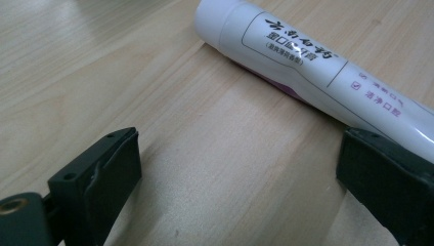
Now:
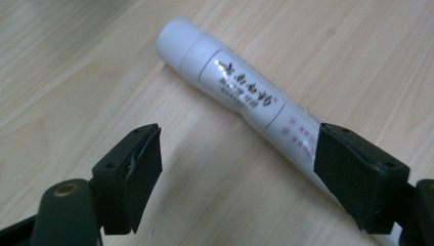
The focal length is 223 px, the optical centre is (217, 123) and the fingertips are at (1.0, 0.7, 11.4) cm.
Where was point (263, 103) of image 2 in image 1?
[322, 56]
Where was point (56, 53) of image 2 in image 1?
[91, 39]
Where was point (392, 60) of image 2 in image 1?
out of view
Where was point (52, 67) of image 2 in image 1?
[85, 49]
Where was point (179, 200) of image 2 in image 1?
[213, 192]
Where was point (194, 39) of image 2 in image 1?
[235, 6]
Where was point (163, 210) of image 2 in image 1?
[191, 205]
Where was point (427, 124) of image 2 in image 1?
out of view
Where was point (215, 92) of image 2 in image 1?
[262, 54]
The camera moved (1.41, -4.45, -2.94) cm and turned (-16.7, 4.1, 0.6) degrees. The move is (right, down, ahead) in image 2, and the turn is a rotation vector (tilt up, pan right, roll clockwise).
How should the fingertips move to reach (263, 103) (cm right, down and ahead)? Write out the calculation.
Match in image 1: (322, 56)
Lens distortion: small
Without the rotation = (322, 56) rotated by (16.7, -4.1, -0.6) degrees = (315, -22)
Shift in y = -22 - 103 = -125 px
Pixels from centre = -22 - 123 = -145 px
Depth = (focal length × move down - pixels from centre × move ahead) / shift = (223 × (-4.45) - (-145) × (-2.94)) / (-125) = (-992.35 - 426.3) / (-125) = -1418.65 / (-125) = 11.3 cm
Right of the camera = (x - centre x) × depth / focal length = (263 - 217) × 11.3 / 223 = 2.3 cm
Down from the camera = (y - centre y) × depth / focal length = (103 - 123) × 11.3 / 223 = -1.0 cm
From the fingertips = (right, down, depth) - fingertips = (2.3, -1.0, 11.3) - (1.0, 0.7, 11.4) = (1.3, -1.7, -0.1) cm
Between the fingers? maybe
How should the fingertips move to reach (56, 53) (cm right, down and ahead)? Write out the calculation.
Match in image 1: (91, 39)
Lens distortion: small
Without the rotation = (91, 39) rotated by (16.7, -4.1, -0.6) degrees = (42, -52)
Shift in y = -52 - 53 = -105 px
Pixels from centre = -52 - 123 = -175 px
Depth = (focal length × move down - pixels from centre × move ahead) / shift = (223 × (-4.45) - (-175) × (-2.94)) / (-105) = (-992.35 - 514.5) / (-105) = -1506.85 / (-105) = 14.4 cm
Right of the camera = (x - centre x) × depth / focal length = (56 - 217) × 14.4 / 223 = -10.4 cm
Down from the camera = (y - centre y) × depth / focal length = (53 - 123) × 14.4 / 223 = -4.5 cm
From the fingertips = (right, down, depth) - fingertips = (-10.4, -4.5, 14.4) - (1.0, 0.7, 11.4) = (-11.4, -5.2, 3.0) cm
Between the fingers? no
